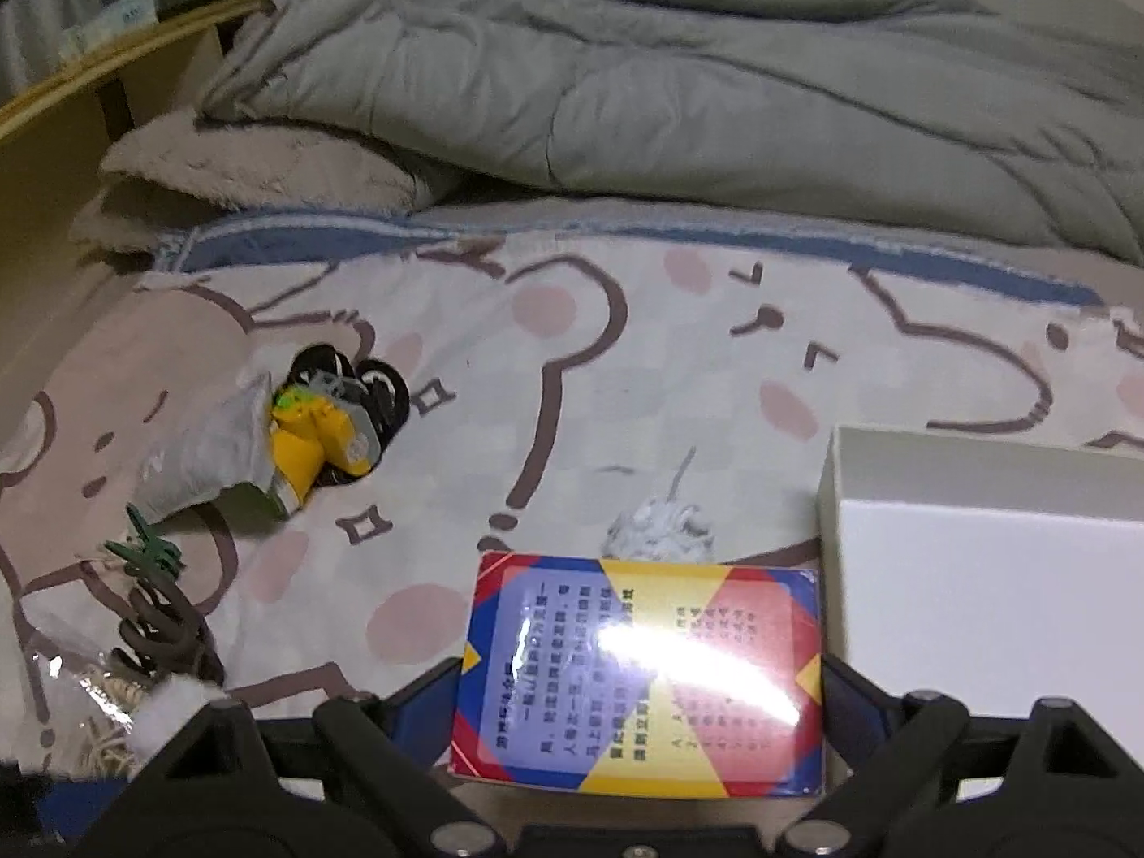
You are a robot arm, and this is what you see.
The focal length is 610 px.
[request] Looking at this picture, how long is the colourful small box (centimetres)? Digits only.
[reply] 7.8
